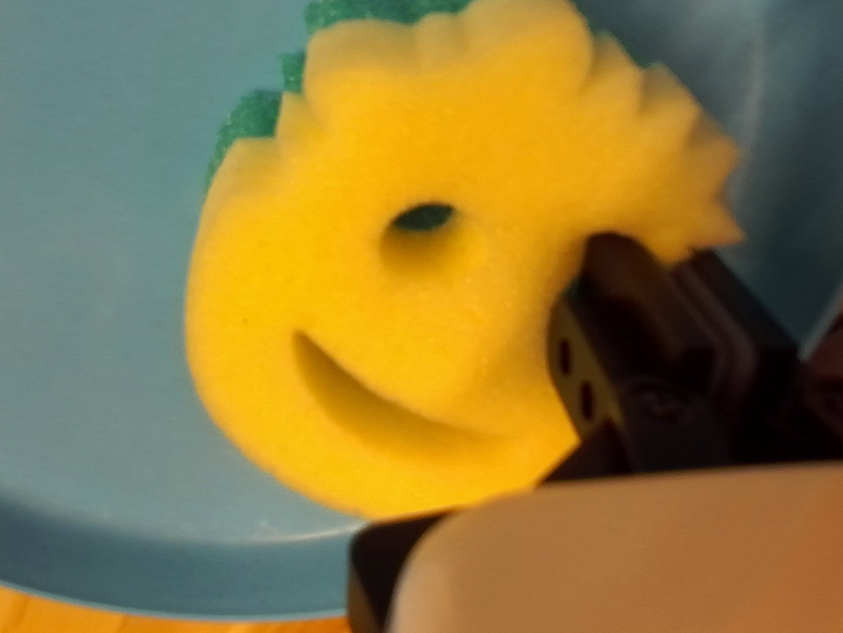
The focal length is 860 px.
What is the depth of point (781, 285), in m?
0.179
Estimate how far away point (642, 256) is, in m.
0.138
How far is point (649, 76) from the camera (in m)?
0.138
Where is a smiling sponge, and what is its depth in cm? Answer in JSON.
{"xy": [466, 137], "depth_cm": 13.7}
